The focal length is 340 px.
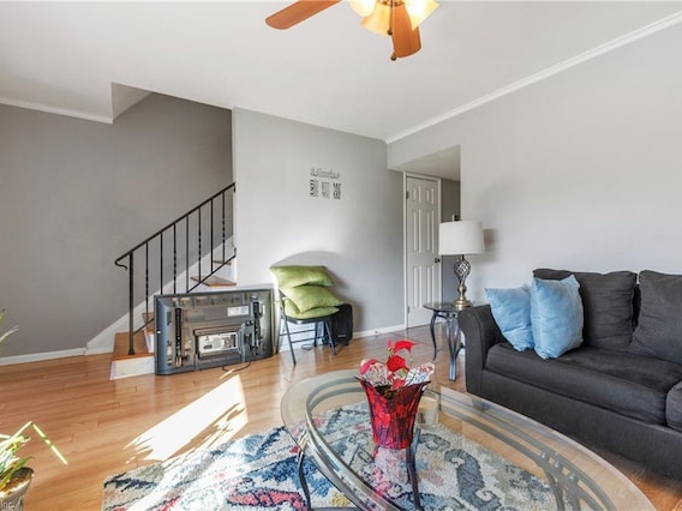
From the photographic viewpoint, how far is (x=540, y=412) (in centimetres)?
187

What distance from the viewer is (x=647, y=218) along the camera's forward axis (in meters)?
2.18

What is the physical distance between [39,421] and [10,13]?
249 cm

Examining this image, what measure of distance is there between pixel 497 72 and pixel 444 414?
2625 mm

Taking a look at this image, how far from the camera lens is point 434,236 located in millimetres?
4898

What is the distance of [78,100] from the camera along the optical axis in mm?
3389

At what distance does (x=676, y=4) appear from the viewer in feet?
6.32

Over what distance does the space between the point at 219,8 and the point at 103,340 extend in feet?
11.6

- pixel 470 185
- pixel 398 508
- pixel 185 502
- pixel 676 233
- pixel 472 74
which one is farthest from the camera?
pixel 470 185

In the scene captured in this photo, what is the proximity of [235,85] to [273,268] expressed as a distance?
173 cm

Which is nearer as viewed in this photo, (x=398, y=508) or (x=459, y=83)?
(x=398, y=508)

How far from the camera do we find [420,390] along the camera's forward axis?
1.24 metres

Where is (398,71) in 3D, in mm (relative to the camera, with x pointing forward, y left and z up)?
(2729, -461, 1473)

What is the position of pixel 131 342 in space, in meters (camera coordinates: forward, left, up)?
(3.15, 1.86, -0.77)

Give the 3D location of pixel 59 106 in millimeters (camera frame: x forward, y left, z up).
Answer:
(3550, 2784, 1484)

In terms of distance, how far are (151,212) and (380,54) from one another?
3178mm

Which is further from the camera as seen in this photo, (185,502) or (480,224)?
(480,224)

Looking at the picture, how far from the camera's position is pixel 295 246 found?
388 cm

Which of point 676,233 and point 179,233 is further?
point 179,233

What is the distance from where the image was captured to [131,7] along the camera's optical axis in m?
2.06

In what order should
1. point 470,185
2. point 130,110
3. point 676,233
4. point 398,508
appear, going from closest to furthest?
1. point 398,508
2. point 676,233
3. point 470,185
4. point 130,110

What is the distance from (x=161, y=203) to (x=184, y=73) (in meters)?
1.87

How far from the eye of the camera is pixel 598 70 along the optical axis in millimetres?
2398
